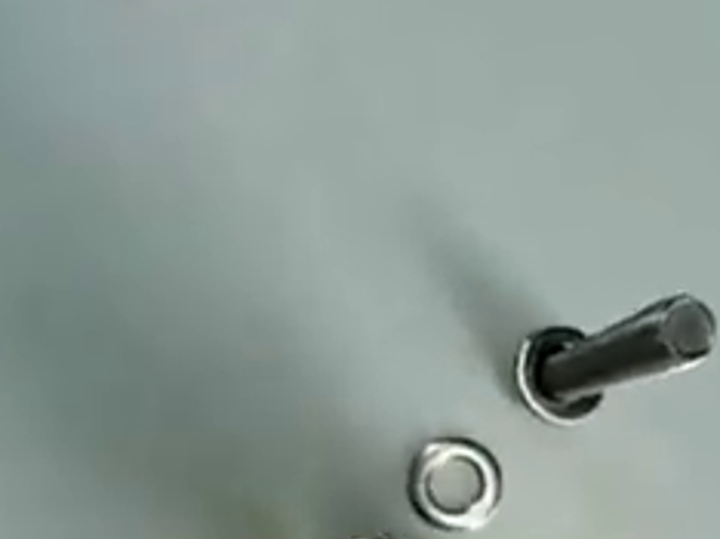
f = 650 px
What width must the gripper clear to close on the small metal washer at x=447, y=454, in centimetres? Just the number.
1.8
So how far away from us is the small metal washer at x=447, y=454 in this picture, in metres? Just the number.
0.126
